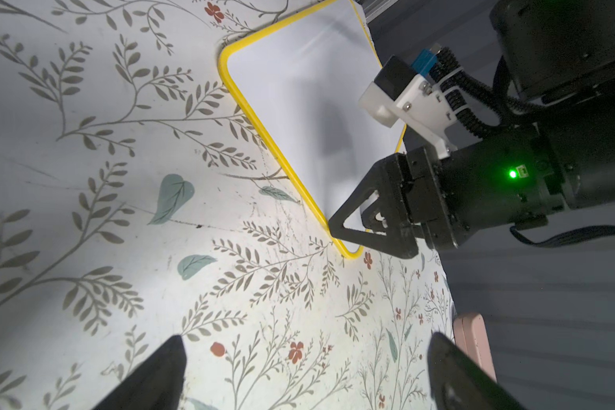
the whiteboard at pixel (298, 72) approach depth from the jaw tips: 8.9 in
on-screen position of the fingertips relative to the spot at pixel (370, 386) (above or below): above
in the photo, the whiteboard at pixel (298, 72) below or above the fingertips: above
